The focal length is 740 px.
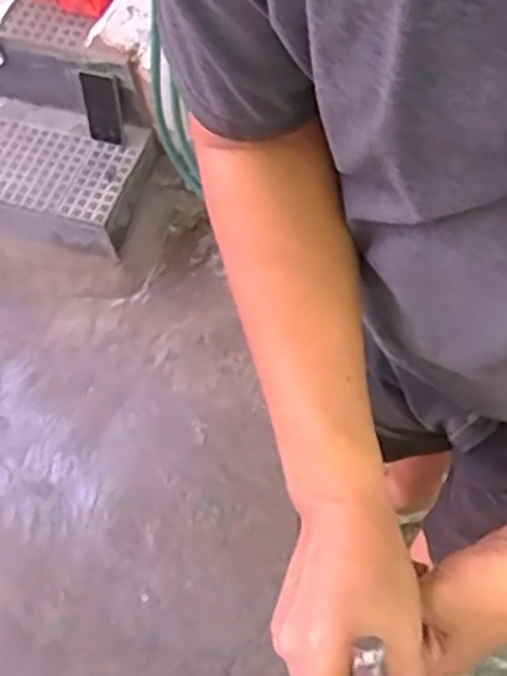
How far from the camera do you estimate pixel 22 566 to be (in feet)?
4.75

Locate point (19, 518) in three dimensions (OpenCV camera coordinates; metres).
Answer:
(-0.440, 0.337, 1.455)

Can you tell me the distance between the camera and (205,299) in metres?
1.58

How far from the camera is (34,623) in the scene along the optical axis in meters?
1.41

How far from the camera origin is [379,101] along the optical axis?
0.966ft

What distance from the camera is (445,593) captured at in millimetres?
433

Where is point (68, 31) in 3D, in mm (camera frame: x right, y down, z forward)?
(-353, -585, 1382)

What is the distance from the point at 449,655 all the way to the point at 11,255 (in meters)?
1.41

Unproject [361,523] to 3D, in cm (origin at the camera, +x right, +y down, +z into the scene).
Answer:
(6.1, 10.3, 42.0)

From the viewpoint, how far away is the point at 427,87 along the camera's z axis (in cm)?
27.7

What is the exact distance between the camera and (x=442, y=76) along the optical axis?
0.887 ft

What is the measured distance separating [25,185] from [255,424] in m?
0.68

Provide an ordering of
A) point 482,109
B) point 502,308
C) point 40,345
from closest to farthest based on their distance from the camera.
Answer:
1. point 482,109
2. point 502,308
3. point 40,345

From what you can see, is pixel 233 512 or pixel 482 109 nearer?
pixel 482 109

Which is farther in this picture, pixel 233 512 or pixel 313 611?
pixel 233 512

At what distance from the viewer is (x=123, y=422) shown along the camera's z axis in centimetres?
148.8

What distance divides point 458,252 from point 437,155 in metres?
0.08

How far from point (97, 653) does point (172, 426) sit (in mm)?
416

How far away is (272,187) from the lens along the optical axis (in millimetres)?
431

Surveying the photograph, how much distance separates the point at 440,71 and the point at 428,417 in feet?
1.25

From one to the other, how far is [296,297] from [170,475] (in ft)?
3.45

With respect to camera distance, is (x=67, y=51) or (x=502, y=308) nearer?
(x=502, y=308)

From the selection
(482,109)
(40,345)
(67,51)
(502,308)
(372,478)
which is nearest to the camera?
(482,109)
